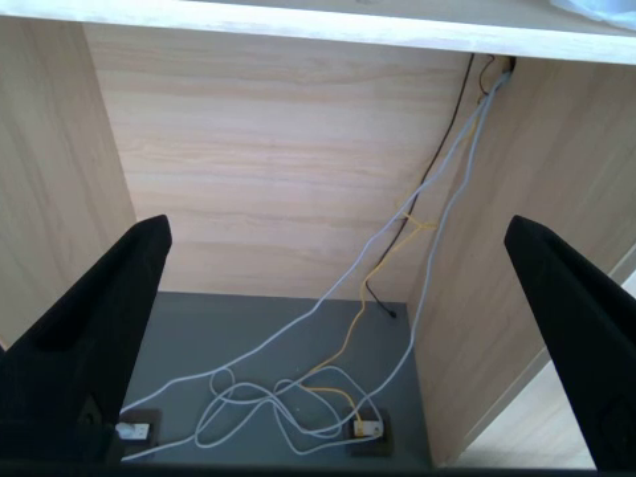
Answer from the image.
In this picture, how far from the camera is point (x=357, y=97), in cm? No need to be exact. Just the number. 83
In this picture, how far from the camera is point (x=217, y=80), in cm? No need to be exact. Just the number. 81
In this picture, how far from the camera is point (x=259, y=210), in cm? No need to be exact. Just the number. 101
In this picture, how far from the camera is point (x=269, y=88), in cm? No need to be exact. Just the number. 82
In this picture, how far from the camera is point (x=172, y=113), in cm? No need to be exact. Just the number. 85
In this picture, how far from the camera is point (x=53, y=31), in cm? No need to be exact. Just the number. 67
